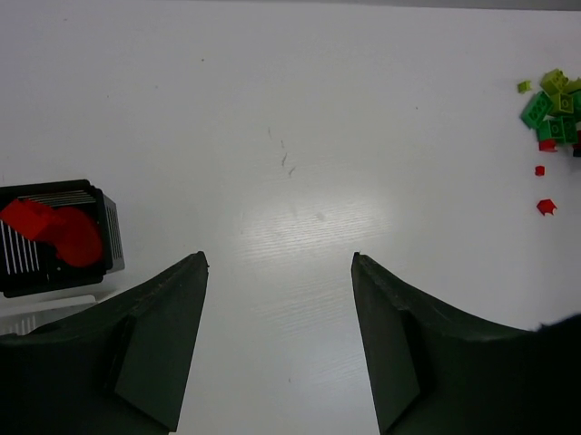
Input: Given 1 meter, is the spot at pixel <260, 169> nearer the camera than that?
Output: yes
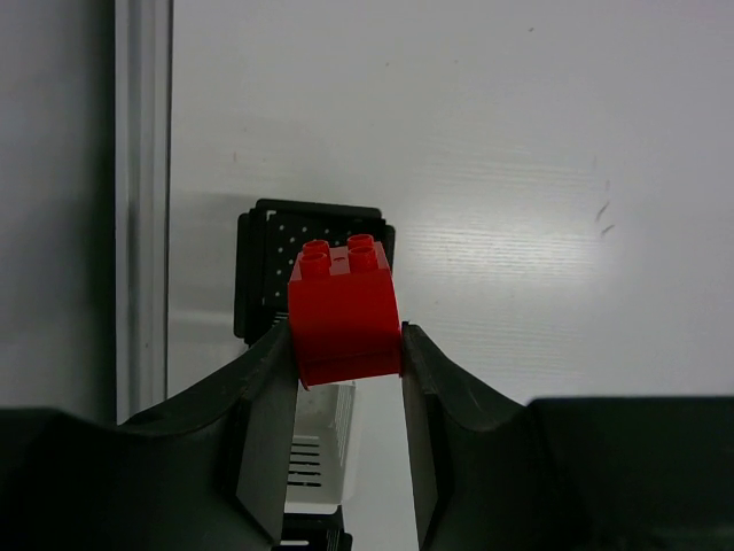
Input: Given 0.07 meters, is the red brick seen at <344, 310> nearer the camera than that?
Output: no
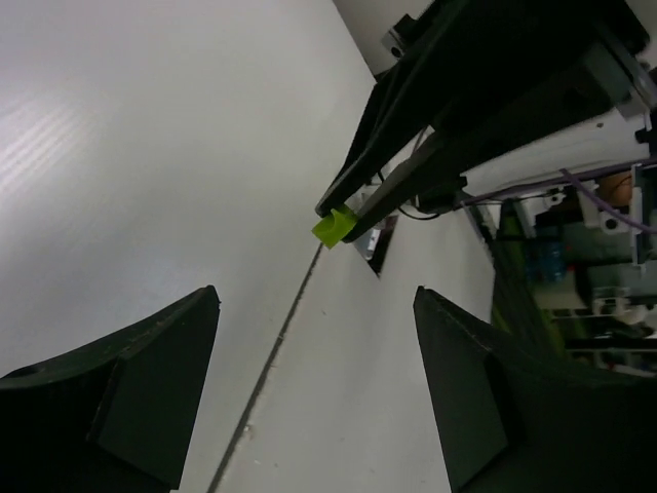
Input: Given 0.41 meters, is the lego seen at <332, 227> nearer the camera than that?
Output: yes
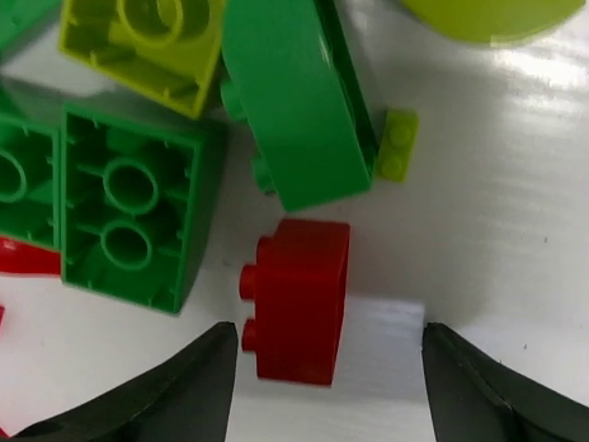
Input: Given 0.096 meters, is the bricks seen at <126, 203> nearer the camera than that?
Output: no
